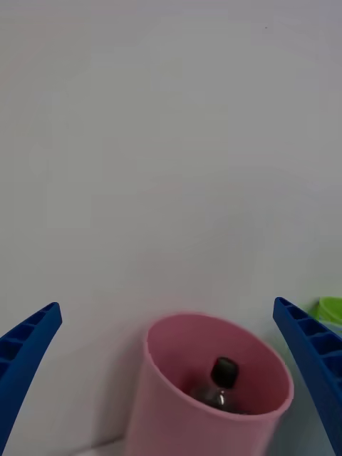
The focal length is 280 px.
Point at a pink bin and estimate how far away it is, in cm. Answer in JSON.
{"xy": [162, 415], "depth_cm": 25.7}
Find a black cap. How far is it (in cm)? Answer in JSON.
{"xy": [224, 372], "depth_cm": 33.5}
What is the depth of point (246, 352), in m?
0.366
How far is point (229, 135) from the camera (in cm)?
34.6
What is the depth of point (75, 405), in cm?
35.7
